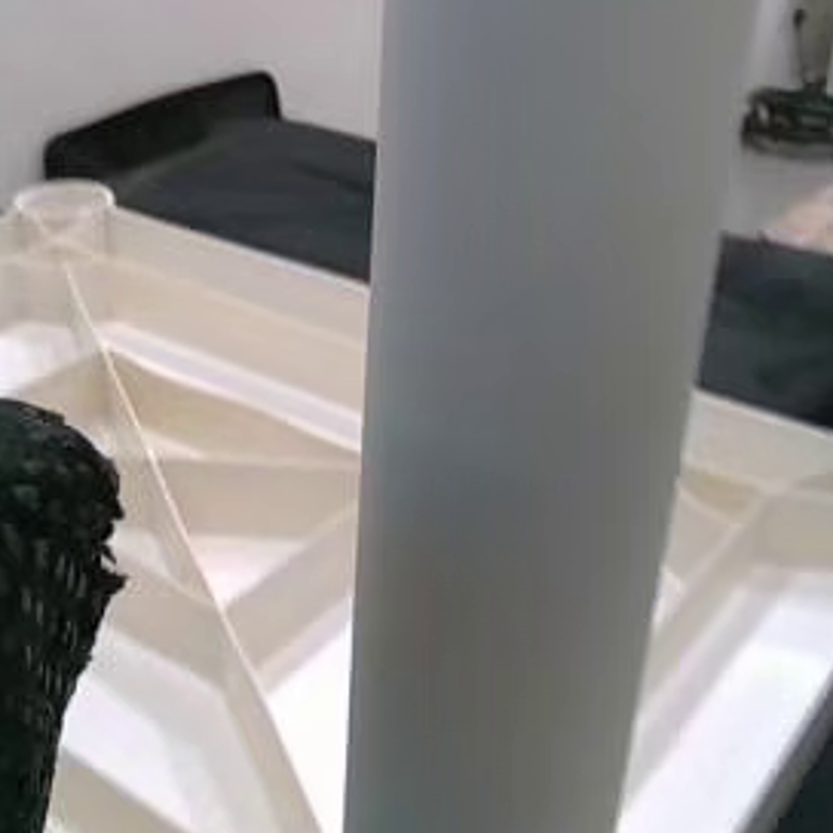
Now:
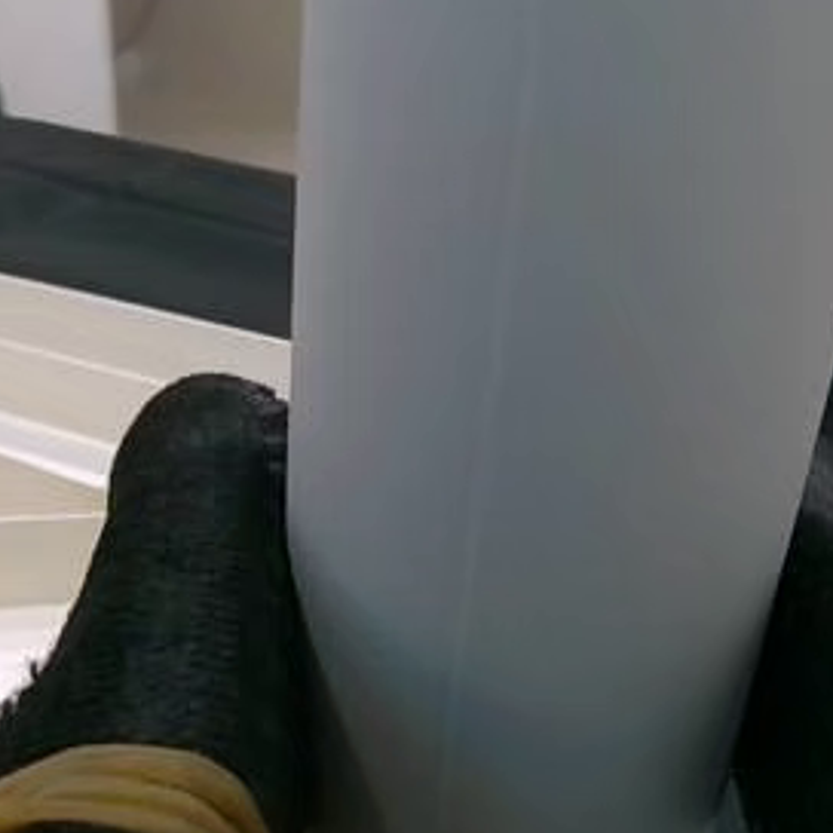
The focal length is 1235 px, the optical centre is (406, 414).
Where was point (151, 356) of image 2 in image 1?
hidden
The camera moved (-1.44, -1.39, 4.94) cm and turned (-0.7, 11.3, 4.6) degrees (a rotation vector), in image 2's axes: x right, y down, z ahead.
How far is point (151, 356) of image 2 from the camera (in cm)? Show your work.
Match in image 1: hidden, so can't triangulate
Depth by eye ≈ 47.3 cm
